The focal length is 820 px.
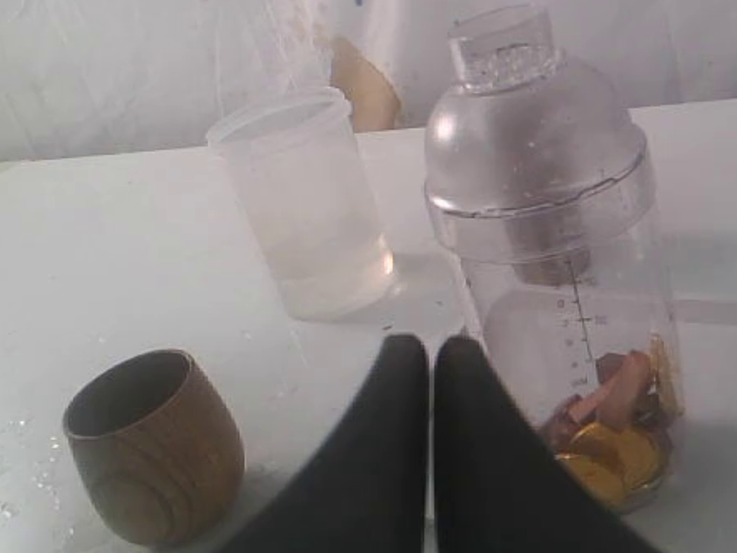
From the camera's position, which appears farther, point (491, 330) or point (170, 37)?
point (170, 37)

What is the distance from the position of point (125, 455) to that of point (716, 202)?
40.3 centimetres

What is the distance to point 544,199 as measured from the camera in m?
0.283

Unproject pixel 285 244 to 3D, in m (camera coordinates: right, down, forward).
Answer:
(-0.056, -0.022, 0.559)

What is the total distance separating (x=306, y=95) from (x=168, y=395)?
0.775ft

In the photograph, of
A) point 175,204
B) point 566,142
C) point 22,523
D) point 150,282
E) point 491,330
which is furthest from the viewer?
point 175,204

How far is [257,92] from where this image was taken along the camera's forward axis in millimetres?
1070

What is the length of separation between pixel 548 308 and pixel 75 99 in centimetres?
112.6

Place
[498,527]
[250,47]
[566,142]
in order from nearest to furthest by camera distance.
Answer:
[498,527], [566,142], [250,47]

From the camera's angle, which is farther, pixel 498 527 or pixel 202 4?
pixel 202 4

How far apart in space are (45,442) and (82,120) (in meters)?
0.836

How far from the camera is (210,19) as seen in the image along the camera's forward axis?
3.427 feet

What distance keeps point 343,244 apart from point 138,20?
0.703 meters

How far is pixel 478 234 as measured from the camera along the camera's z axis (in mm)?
297

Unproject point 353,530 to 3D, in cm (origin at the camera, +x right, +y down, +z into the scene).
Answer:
(-0.1, 2.1, 7.3)

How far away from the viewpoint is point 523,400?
1.093 ft

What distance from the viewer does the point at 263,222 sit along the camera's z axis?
55.4cm

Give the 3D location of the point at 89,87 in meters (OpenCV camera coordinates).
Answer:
(-0.416, -0.283, 1.239)

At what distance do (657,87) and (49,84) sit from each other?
934 mm

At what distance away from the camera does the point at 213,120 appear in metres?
1.143

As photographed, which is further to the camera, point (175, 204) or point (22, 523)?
point (175, 204)

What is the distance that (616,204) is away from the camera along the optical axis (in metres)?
0.284

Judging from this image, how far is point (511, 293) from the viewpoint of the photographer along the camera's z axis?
12.11 inches
